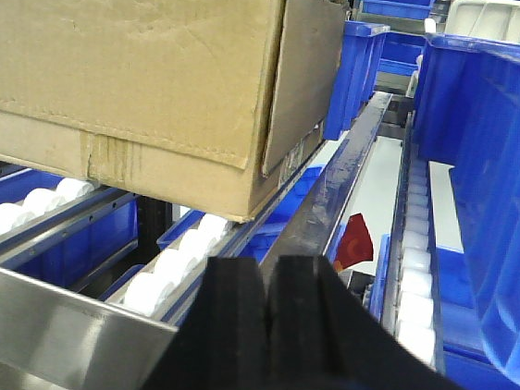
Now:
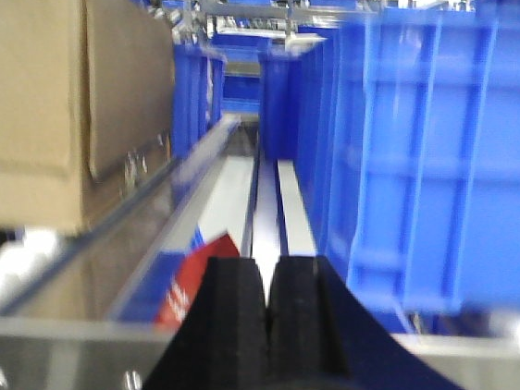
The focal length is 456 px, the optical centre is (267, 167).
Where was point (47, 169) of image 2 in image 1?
[227, 165]
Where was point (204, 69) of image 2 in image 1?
[369, 50]
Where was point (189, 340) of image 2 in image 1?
on the gripper
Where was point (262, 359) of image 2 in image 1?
on the gripper
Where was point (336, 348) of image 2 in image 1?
on the gripper
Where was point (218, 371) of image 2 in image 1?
on the gripper
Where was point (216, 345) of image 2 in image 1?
on the gripper
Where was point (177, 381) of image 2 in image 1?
on the gripper
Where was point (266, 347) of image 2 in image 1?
on the gripper
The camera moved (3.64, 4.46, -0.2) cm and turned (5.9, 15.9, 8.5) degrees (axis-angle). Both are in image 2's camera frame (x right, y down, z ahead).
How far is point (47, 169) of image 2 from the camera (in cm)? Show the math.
In image 1: (227, 165)
Lens distortion: small
With the camera's turn undone = (227, 165) rotated by (-5.9, -15.9, -8.5) degrees = (96, 230)
Disparity in y = 230 - 169 = 61 px
Pixels from centre = 230 - 167 = 63 px
Depth = (focal length * move down - pixels from centre * move ahead) / disparity = (456 * 4.46 - 63 * (-0.2)) / 61 = (2033.76 - (-12.6)) / 61 = 2046.36 / 61 = 33.5 cm
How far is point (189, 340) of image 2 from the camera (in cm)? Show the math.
In image 1: it moves with the camera, so can't triangulate
Estimated depth: about 7.9 cm
